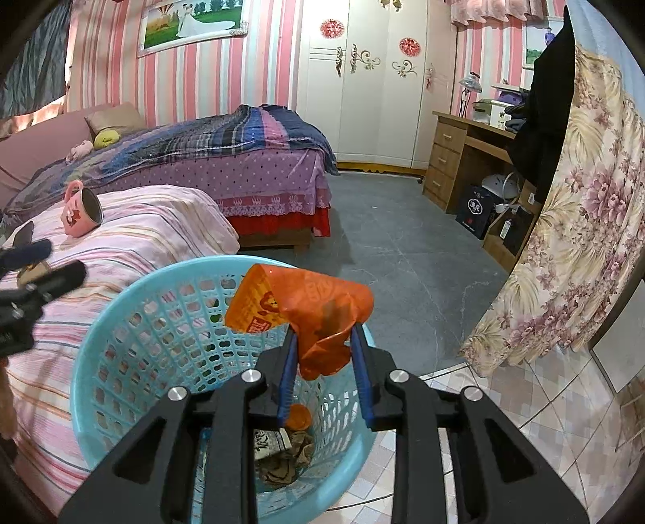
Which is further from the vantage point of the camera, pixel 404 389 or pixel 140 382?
pixel 140 382

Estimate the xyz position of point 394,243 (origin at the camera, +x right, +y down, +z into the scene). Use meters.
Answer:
(0.376, -0.111, 1.275)

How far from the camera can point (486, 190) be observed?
1372 millimetres

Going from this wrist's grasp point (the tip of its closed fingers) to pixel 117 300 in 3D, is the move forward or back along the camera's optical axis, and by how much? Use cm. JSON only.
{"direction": "forward", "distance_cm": 4.6}

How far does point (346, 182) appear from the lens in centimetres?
200.7

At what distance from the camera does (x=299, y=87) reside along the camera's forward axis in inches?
68.47

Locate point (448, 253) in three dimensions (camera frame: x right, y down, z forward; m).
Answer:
(0.686, -0.062, 1.241)

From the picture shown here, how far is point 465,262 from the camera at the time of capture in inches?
46.69

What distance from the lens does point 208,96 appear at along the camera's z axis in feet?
6.760

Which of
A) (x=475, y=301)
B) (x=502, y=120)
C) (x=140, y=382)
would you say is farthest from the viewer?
(x=502, y=120)

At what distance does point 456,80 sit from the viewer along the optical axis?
1782 mm

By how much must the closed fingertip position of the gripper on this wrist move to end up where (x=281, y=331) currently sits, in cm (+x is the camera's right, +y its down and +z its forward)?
(-4.9, 4.1, 15.0)

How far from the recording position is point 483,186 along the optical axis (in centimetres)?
143.2

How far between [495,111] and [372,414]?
6.941 feet

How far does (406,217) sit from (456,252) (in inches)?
16.68

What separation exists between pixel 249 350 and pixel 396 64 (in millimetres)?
2533

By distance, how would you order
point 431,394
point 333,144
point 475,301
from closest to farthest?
point 431,394 → point 475,301 → point 333,144

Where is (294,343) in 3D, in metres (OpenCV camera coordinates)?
(-0.012, 0.033, 0.101)

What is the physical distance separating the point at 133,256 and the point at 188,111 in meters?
2.817

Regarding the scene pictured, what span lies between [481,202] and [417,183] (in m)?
0.945

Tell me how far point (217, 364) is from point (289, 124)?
110.1cm

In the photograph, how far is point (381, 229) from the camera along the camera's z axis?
54.42 inches

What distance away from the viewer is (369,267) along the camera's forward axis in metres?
1.088

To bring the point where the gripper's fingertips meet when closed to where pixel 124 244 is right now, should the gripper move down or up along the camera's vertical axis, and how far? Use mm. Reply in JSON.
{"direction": "up", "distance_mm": 65}

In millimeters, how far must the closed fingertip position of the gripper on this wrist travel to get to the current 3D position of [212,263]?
165

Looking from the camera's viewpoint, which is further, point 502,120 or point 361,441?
point 502,120

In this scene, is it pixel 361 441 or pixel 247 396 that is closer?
pixel 247 396
